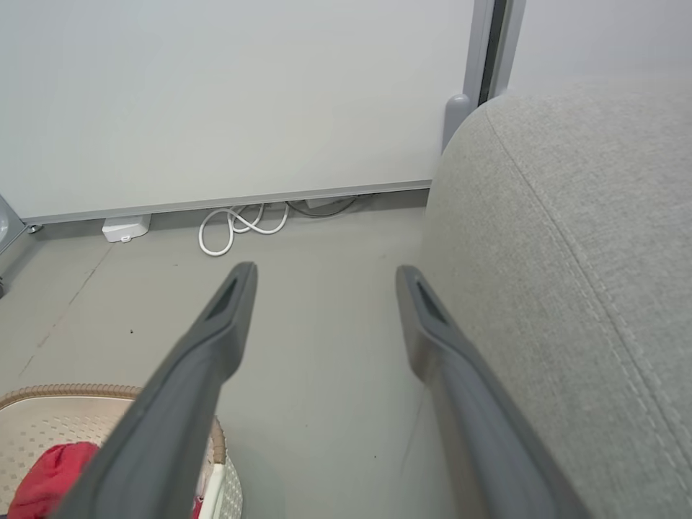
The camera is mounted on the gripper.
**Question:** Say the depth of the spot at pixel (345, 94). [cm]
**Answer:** 58.2 cm.

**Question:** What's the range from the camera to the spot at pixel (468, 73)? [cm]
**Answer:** 57.1 cm, roughly.

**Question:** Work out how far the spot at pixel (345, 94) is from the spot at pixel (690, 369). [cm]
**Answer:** I'd say 56.8 cm.

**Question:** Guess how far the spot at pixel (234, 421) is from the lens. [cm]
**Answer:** 46.5 cm or so.

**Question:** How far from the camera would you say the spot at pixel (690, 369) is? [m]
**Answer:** Maybe 0.129 m.

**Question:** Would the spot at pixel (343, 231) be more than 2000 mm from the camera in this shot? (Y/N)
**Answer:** N

